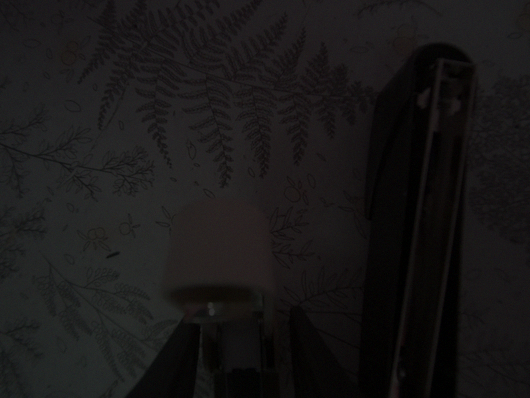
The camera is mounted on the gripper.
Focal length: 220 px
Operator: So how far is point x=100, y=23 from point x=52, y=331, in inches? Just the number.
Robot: 6.0
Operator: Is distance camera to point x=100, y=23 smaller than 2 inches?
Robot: No.
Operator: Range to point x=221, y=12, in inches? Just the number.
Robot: 4.6
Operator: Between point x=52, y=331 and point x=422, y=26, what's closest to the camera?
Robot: point x=52, y=331
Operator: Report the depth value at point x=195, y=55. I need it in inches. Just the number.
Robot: 4.5
